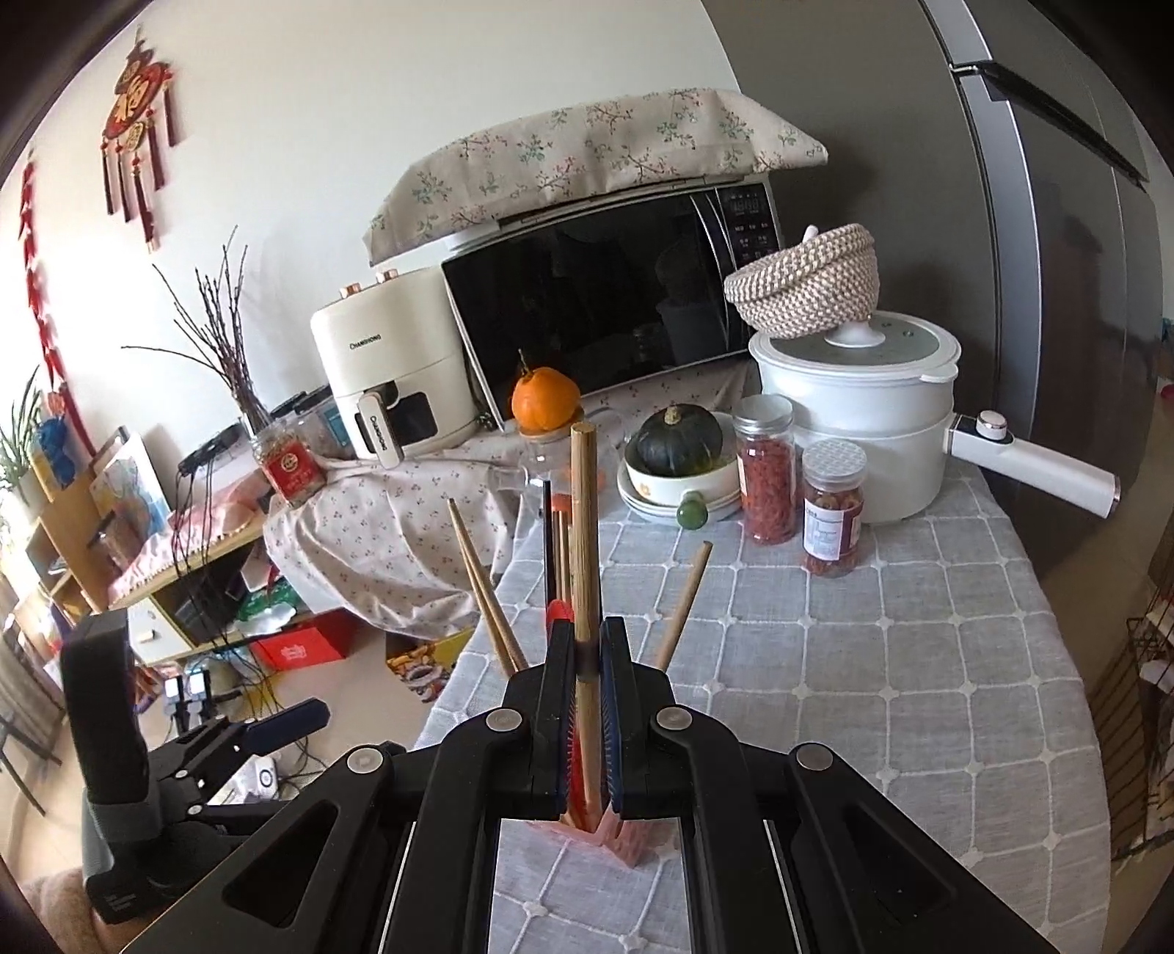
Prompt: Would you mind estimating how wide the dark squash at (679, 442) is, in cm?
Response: 10.0 cm, roughly.

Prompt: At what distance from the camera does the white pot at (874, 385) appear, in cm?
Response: 31.4 cm or so.

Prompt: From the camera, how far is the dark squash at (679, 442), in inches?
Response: Close to 18.9 in.

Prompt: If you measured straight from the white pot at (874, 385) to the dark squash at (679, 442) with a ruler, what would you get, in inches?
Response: They're about 8.6 in apart.

